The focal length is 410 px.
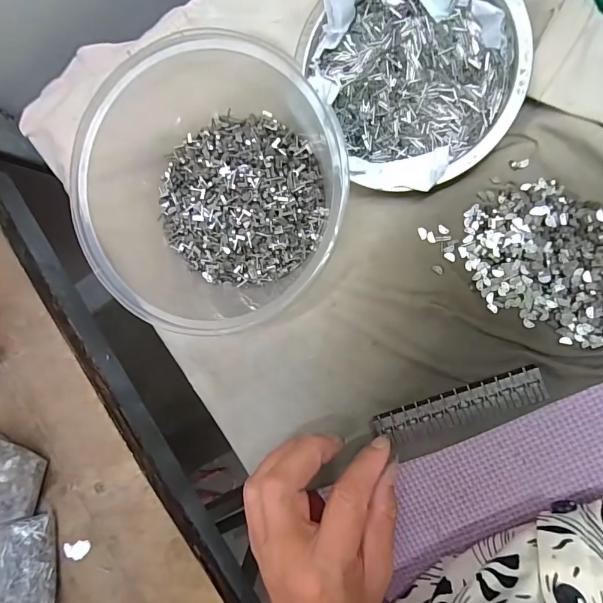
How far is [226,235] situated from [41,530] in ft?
0.76

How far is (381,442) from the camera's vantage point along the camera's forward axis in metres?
0.23

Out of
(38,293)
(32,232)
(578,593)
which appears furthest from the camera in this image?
(32,232)

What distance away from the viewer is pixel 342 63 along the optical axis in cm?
24.1

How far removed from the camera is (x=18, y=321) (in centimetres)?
27.9

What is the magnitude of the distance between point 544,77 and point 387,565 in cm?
26.5

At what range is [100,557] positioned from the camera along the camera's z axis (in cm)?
28.1

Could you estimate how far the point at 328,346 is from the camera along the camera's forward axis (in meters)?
0.26

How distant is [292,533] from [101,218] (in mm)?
230

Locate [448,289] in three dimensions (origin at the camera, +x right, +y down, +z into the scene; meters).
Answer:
(0.087, -0.007, 0.244)

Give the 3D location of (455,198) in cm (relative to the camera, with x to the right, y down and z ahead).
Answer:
(9.0, -6.0, 24.2)

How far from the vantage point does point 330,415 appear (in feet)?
0.88

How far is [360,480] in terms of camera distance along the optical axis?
0.672 ft

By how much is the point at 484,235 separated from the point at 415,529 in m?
0.19

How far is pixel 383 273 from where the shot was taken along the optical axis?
0.825 feet

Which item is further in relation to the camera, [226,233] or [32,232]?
[32,232]

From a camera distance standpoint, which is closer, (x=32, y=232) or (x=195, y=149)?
(x=195, y=149)

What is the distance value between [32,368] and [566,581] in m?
0.33

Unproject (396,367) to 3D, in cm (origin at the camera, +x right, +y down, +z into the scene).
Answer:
(5.9, 4.1, 25.6)

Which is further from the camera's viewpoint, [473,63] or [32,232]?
[32,232]

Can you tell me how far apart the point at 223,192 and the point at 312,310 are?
9.0 cm

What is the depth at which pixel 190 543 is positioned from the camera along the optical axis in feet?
0.89

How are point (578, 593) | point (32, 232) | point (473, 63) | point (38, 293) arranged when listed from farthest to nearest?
point (32, 232)
point (38, 293)
point (473, 63)
point (578, 593)
